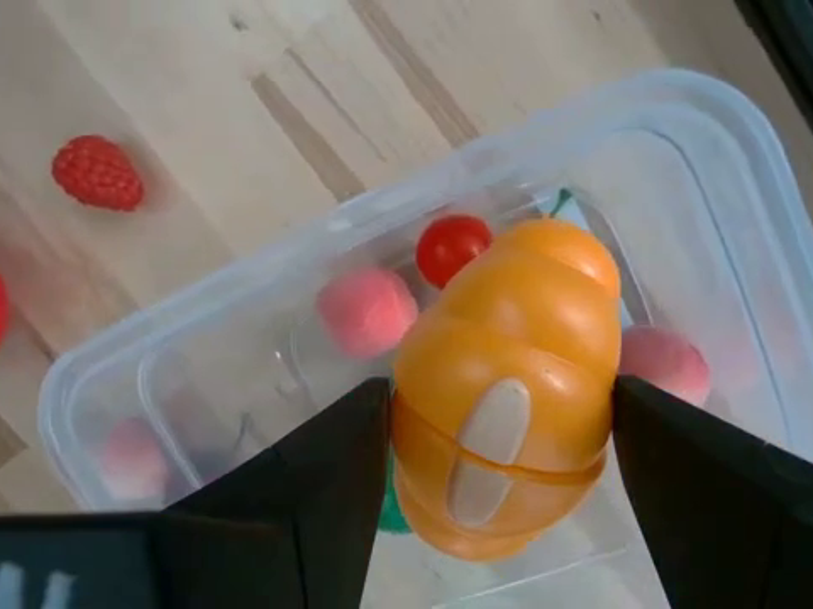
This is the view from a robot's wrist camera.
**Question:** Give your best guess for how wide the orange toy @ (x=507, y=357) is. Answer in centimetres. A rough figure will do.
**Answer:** Something like 4 cm.

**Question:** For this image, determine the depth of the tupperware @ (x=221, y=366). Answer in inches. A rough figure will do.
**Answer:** I'd estimate 9 in.

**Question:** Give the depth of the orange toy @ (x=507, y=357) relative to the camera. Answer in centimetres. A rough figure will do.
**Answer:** Estimated at 9 cm.

